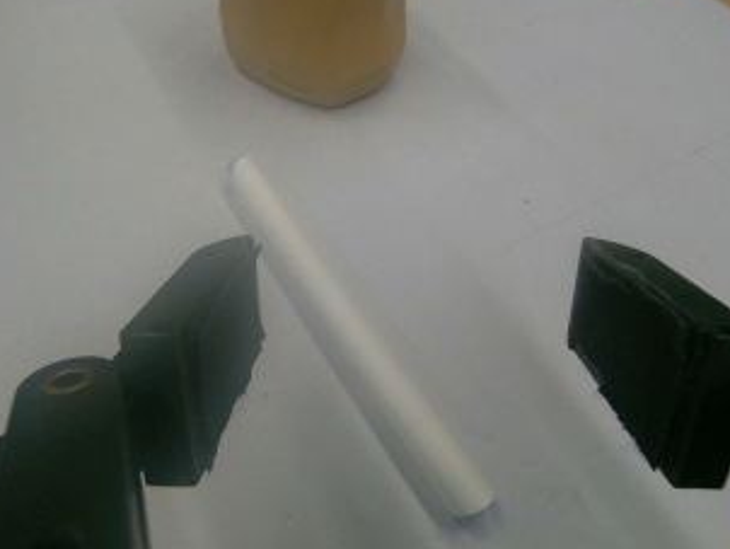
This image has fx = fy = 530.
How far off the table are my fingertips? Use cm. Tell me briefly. The drop is 6 cm.
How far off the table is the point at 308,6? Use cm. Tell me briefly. Its height is 5 cm.
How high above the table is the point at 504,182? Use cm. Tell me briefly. Its height is 0 cm.
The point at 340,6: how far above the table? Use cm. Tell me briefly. Its height is 5 cm.
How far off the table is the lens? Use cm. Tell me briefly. The camera is at 15 cm.
